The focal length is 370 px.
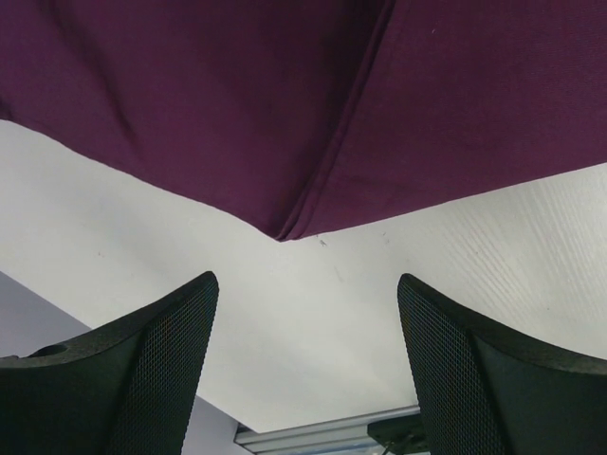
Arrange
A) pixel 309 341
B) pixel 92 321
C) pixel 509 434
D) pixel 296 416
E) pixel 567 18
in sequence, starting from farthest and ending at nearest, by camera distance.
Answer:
pixel 296 416 → pixel 92 321 → pixel 309 341 → pixel 567 18 → pixel 509 434

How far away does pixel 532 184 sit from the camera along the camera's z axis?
211 mm

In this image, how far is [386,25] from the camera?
0.169 metres

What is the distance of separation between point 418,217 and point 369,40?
11.2 cm

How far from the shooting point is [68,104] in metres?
0.220

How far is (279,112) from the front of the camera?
0.670 feet

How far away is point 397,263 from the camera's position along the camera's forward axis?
0.266m

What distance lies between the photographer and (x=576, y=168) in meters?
0.198

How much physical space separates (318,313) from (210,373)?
0.599ft

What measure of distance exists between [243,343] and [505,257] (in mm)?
248

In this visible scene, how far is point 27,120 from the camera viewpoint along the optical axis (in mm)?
231

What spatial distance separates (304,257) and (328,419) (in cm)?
27.1

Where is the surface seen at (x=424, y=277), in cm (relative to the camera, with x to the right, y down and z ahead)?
(8.4, 3.5, 27.1)

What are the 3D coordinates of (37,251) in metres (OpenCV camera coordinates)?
(-0.241, 0.019, 0.324)

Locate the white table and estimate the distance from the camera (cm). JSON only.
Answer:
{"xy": [142, 246], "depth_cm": 29.7}

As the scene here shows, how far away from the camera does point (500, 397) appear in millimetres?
69

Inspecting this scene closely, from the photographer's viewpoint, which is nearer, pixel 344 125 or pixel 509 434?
pixel 509 434

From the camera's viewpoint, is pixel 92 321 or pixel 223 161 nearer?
pixel 223 161
